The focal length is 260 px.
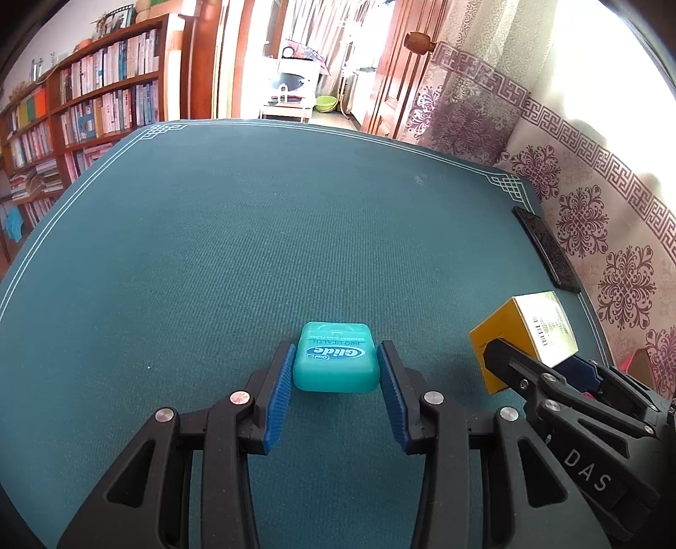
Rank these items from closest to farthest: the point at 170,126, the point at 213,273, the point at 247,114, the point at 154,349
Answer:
the point at 154,349 → the point at 213,273 → the point at 170,126 → the point at 247,114

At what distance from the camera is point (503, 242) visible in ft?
0.90

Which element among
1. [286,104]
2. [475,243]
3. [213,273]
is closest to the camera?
[213,273]

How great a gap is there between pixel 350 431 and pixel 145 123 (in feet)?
4.27

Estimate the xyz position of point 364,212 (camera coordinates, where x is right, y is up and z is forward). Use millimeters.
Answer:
(30, 68, 245)

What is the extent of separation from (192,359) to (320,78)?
15.440 ft

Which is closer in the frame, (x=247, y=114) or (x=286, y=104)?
(x=247, y=114)

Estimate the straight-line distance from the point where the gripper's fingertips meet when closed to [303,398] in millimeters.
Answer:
33

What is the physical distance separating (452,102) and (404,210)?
0.923 feet

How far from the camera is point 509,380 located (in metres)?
0.10

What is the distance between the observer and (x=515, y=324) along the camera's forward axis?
0.11 m

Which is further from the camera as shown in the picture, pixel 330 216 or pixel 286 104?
pixel 286 104

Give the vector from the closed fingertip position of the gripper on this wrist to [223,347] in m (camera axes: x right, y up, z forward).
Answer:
(-0.065, -0.003, 0.009)

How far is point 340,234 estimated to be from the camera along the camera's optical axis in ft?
0.71

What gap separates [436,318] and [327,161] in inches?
8.93

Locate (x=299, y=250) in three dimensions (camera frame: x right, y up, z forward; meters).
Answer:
(-0.027, 0.024, 0.197)

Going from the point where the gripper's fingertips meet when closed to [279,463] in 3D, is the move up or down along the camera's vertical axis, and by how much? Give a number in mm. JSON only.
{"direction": "down", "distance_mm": 57}

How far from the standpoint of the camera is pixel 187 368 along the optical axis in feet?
0.41

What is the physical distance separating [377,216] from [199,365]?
0.20 meters

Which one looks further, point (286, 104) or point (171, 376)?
point (286, 104)

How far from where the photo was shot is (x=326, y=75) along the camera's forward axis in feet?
10.87

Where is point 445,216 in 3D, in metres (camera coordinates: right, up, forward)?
(0.129, 0.076, 0.274)

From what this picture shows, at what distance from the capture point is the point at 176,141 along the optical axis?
0.29 meters

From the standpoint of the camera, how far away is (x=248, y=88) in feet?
5.79

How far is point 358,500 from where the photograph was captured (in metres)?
0.10

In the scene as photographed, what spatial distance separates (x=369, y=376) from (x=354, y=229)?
0.15m

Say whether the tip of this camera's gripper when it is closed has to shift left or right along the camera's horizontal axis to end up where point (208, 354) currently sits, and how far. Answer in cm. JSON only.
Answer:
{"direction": "left", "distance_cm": 7.3}
